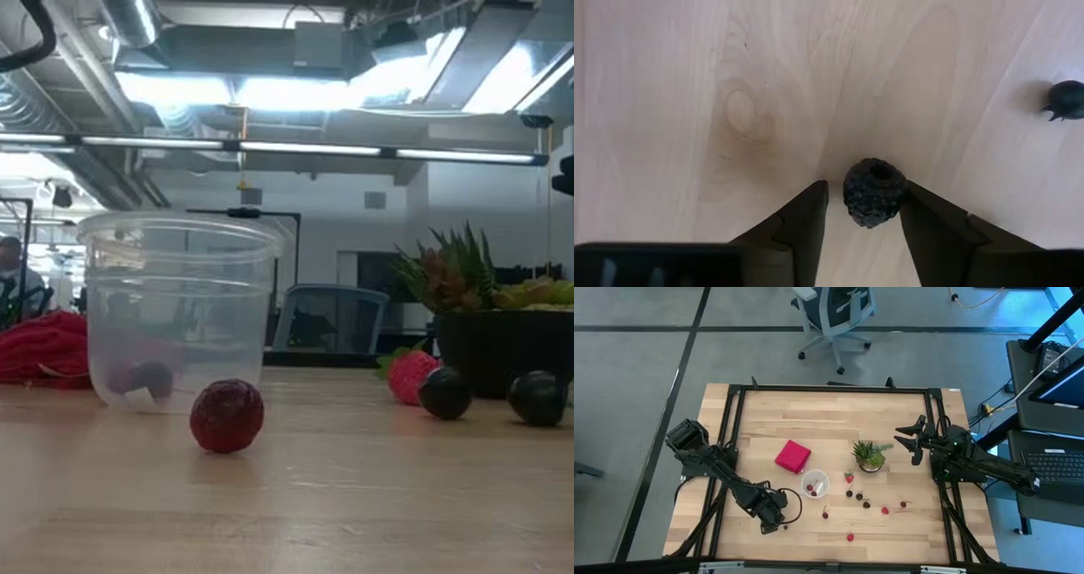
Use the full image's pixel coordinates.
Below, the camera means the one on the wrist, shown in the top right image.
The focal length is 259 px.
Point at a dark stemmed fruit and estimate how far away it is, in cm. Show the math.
Pixel: (1068, 100)
Endpoints: (1062, 81), (1062, 119)
Span in pixels = 119 - 81 = 38 px
Real span ≈ 1.4 cm
Distance = focal length · real span / span in pixels = 259 · 1.4 / 38 = 9.5 cm
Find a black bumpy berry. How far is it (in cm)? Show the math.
Pixel: (873, 193)
Endpoints: (859, 224), (885, 162)
Span in pixels = √((885 - 859)² + (224 - 162)²) = 67 px
Real span ≈ 2.4 cm
Distance = focal length · real span / span in pixels = 259 · 2.4 / 67 = 9.3 cm
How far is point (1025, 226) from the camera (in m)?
0.112
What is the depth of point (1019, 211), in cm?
11.0
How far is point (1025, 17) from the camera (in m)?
0.090
